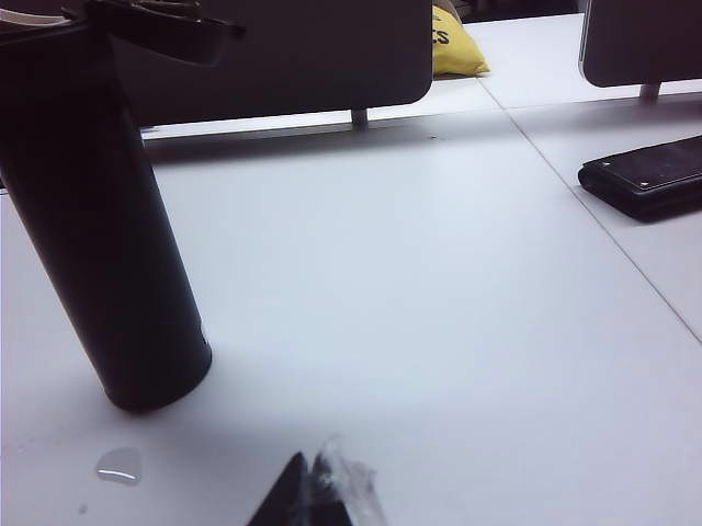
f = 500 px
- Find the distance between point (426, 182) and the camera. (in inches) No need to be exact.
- ~21in
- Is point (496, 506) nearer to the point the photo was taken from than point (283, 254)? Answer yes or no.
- yes
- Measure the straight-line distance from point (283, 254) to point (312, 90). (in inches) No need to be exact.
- ~13in
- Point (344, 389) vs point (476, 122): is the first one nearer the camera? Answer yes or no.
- yes
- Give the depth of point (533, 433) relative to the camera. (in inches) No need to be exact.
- ~10in
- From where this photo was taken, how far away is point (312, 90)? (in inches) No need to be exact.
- ~26in
